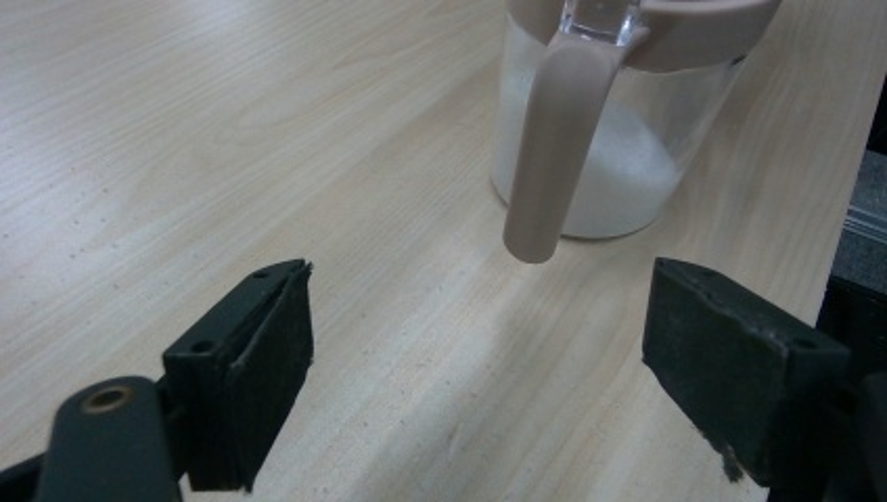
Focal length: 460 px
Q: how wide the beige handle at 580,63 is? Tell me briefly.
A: I'd estimate 0.017 m.
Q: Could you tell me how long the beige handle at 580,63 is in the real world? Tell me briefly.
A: It comes to about 0.066 m.
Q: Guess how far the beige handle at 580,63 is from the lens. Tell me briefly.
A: About 0.107 m from the camera.
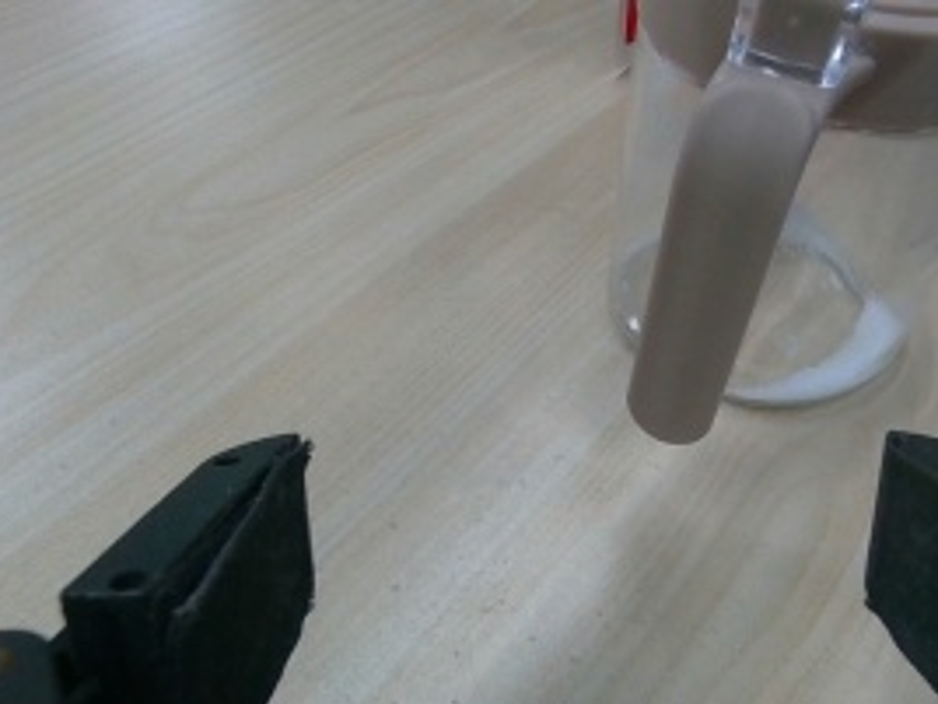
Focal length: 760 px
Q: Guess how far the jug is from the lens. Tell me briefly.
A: About 0.112 m from the camera.
